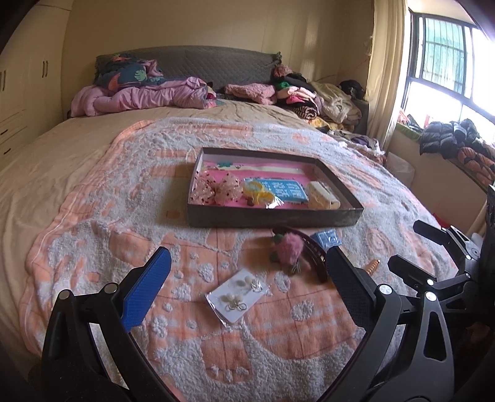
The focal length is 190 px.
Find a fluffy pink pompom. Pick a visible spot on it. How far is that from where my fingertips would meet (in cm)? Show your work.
Where the fingertips would meet: at (246, 246), depth ≈ 13.1 cm
Fluffy pink pompom: at (289, 249), depth ≈ 21.5 cm
Ahead = object depth − fingertip depth = 21.5 − 13.1 = 8.4 cm
Right of the fingertips ≈ 5.1 cm
Down from the fingertips ≈ 2.7 cm
Distance = √(ahead² + right² + down²) = √(8.4² + 5.1² + 2.7²) = 10.2 cm
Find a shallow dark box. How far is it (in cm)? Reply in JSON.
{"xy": [200, 215], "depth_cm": 25.5}
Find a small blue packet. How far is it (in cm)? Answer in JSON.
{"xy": [327, 239], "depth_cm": 25.1}
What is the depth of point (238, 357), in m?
0.135
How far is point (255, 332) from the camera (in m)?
0.158
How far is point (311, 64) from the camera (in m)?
1.992
